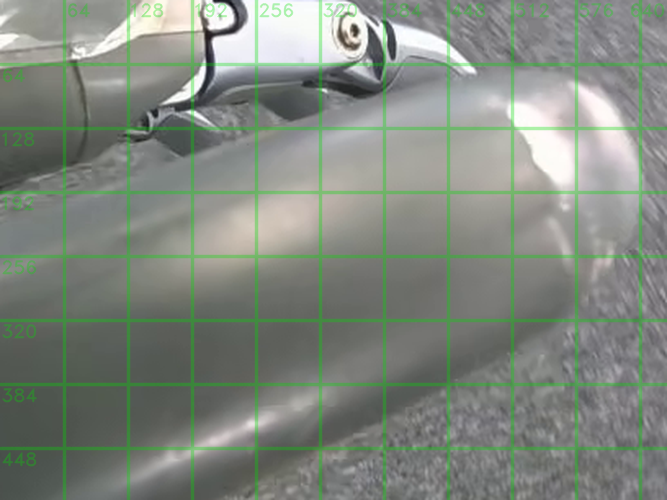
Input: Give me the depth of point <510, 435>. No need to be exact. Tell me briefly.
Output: 26 inches.
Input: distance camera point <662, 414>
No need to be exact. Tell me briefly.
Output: Somewhere near 27 inches.
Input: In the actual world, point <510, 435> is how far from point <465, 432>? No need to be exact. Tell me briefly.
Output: About 2 inches.
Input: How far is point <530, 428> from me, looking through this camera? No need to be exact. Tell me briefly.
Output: About 26 inches from the camera.
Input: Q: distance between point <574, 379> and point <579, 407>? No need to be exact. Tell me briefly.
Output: About 1 inch, straight-line.
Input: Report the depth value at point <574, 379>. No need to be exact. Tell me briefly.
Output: I'd estimate 27 inches.
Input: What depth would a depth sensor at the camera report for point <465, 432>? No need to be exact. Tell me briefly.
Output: 25 inches from the camera.
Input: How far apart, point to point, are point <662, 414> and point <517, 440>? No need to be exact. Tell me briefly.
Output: Just about 6 inches.
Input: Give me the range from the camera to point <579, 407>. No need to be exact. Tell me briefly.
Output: Around 26 inches.
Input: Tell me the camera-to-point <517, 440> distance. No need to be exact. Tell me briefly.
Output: Approximately 26 inches.
